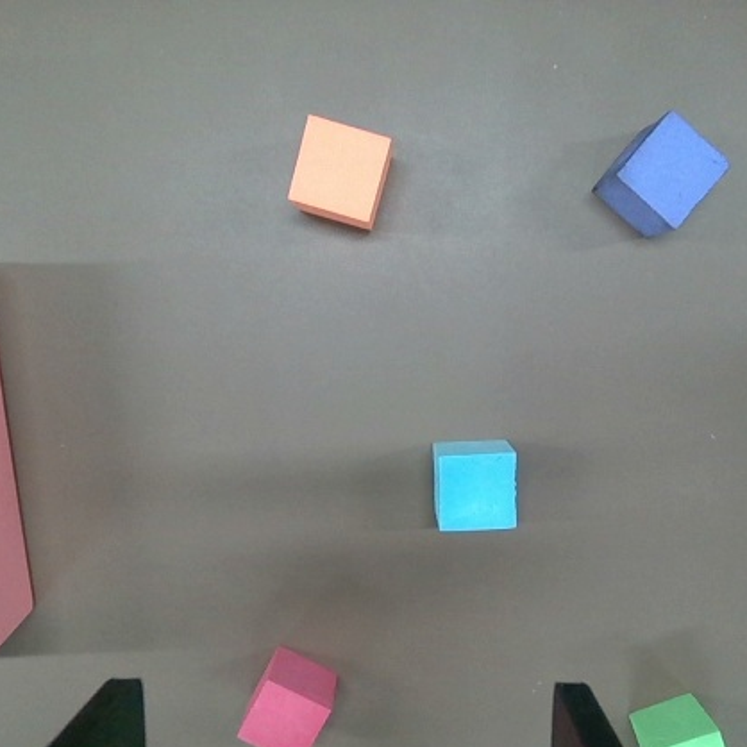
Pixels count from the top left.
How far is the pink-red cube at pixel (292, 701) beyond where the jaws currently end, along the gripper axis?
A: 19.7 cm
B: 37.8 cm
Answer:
B
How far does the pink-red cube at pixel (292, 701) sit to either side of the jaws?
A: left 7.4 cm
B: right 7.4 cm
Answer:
A
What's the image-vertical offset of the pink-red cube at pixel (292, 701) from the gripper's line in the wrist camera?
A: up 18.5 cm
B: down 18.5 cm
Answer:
B
